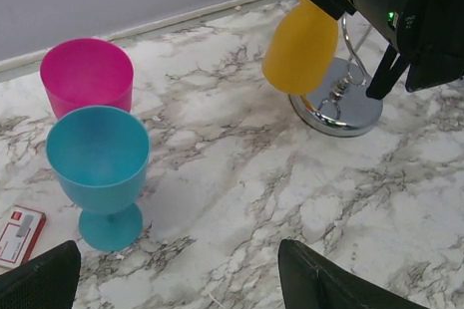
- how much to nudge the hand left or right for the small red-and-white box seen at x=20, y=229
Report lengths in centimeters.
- 18.9 cm left.
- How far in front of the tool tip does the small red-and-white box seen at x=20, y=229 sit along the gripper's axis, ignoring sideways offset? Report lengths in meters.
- 0.174 m.
